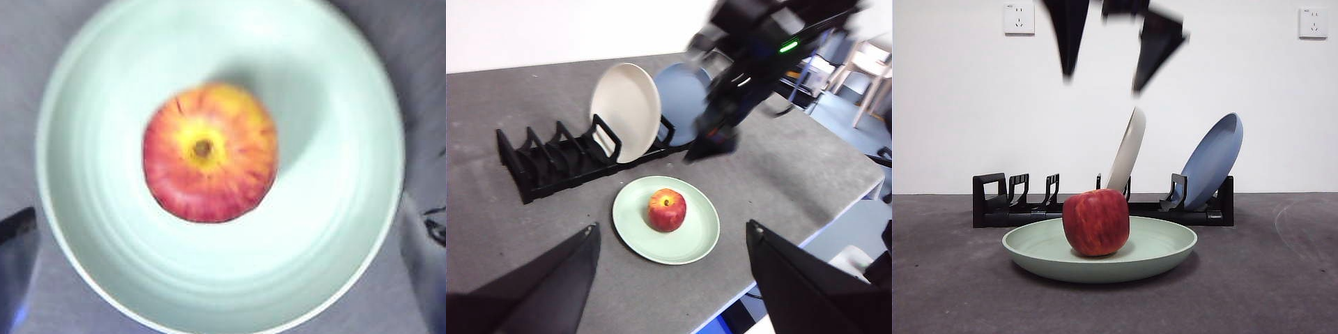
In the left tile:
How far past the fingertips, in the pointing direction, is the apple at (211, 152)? 4.4 in
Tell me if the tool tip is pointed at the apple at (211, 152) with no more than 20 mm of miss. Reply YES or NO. NO
